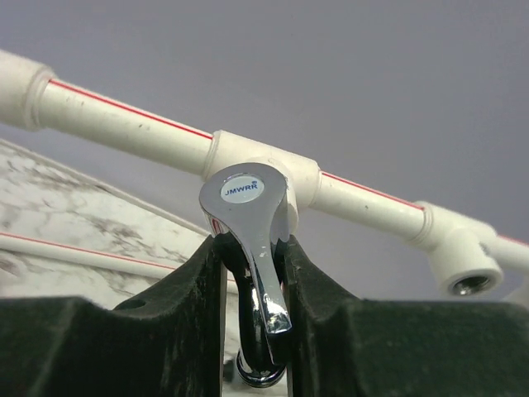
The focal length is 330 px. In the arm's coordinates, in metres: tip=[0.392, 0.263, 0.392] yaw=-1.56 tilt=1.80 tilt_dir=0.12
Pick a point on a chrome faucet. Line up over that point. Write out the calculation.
Chrome faucet: at (243, 198)
Going straight down, the gripper lands at: (254, 243)
Error right in the picture ≈ -0.012 m
Error up in the picture ≈ 0.005 m
Picture right, in the arm's axes = (cos(yaw), sin(yaw)) = (cos(-1.56), sin(-1.56)) = (0.011, -1.000)
Picture up, in the arm's axes = (-sin(yaw), cos(yaw)) = (1.000, 0.011)
Move = error right × picture right + error up × picture up = -0.012 × (0.011, -1.000) + 0.005 × (1.000, 0.011) = (0.005, 0.012) m
Goal = tip + move = (0.392, 0.263) + (0.005, 0.012) = (0.397, 0.275) m
Length of the move = √(0.005² + 0.012²) = 0.013 m
Lined up to begin with (within 0.02 m)? 0.013 < 0.02, so yes
